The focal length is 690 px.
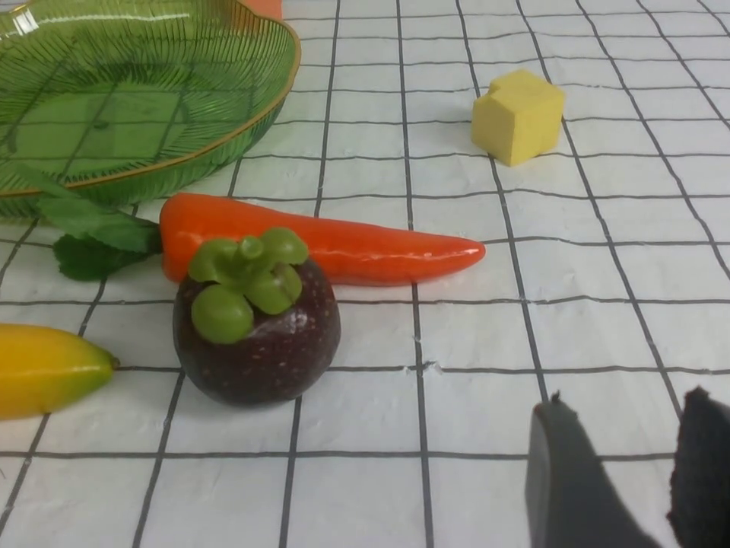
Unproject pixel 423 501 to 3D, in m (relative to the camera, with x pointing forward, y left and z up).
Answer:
(0.249, -0.021, -0.082)

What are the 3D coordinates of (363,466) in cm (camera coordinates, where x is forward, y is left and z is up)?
(25.9, 0.0, -7.3)

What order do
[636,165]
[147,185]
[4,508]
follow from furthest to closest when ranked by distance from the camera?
[636,165] > [147,185] > [4,508]

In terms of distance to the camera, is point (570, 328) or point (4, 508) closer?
point (4, 508)

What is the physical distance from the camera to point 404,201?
1.254ft

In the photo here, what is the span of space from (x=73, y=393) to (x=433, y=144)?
0.253m

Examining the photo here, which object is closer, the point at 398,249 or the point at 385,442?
the point at 385,442

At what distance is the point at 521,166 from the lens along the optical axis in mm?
407

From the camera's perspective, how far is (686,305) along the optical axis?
321 mm

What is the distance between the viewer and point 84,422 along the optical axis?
275 mm

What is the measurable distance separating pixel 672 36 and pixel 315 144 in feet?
0.964

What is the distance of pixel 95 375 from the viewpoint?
274 millimetres

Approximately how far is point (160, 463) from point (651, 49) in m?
0.447

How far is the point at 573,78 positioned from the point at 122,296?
1.095 feet

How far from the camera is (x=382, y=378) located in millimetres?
290

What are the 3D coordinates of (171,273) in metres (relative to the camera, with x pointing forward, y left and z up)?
(0.315, 0.088, 0.000)

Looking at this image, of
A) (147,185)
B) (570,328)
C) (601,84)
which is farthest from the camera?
(601,84)

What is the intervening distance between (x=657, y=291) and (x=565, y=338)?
57mm

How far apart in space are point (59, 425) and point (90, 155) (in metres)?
0.202

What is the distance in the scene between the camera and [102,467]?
0.851 ft

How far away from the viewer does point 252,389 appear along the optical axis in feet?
0.833

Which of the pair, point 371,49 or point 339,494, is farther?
point 371,49

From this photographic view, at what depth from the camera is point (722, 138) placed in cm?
42.3
